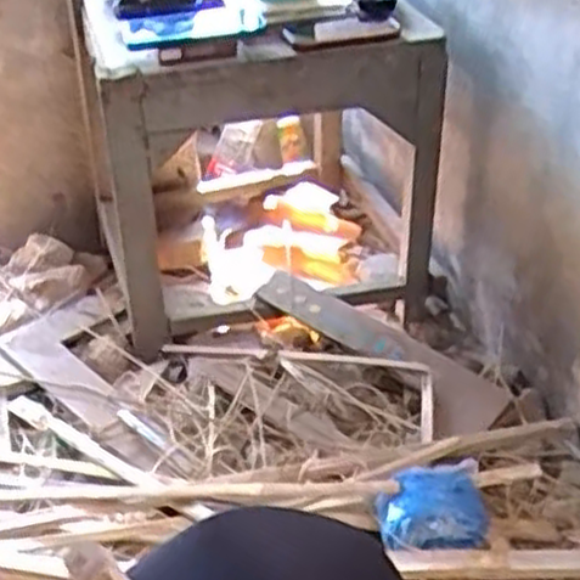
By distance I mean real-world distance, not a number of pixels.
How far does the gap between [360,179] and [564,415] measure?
2.147ft

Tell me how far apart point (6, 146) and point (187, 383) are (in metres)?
0.595

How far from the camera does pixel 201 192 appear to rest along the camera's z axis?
1733 mm

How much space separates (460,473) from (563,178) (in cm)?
36.1

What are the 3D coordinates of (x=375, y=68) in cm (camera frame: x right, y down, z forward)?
(11.0, -28.7, 122.0)

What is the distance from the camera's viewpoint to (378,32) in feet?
3.936

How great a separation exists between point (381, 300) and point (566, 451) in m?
0.378

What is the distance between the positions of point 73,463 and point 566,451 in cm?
60.6

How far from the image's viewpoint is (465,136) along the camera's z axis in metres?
1.326

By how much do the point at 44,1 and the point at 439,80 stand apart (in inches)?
28.93

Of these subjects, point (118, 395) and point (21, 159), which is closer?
point (118, 395)

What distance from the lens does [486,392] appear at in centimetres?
121.8

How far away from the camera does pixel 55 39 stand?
157.8 centimetres

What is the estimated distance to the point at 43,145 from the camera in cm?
161.6

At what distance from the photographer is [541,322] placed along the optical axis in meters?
1.228

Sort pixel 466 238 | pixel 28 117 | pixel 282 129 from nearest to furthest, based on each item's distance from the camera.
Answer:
pixel 466 238
pixel 28 117
pixel 282 129

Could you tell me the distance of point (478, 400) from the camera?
120.5cm

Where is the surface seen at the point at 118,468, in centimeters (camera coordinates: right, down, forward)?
(-20.4, 21.3, 112.3)

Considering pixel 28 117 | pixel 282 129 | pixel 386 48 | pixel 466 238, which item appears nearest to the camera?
pixel 386 48

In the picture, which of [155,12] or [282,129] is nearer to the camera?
[155,12]

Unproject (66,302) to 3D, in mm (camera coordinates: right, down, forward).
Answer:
(-342, 19, 1432)

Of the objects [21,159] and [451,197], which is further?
[21,159]

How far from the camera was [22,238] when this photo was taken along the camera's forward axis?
1643 millimetres
